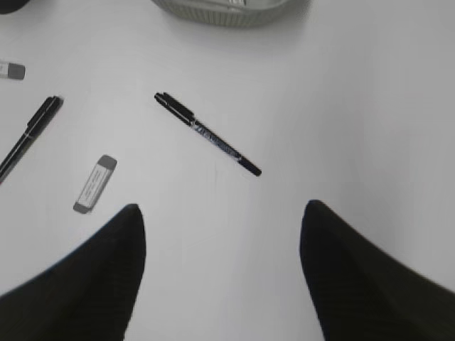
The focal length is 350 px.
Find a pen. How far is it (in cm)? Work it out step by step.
Position in the image: (180, 111)
Edges: (157, 93), (259, 175)
Size in the image = √((259 − 157)² + (175 − 93)²) = 131 px
Real size ≈ 13.7 cm
Depth = focal length × real size ÷ size in the image = 350 × 13.7 ÷ 131 = 36.6 cm
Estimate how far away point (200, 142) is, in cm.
37.2
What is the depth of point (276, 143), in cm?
37.5
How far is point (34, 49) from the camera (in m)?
0.359
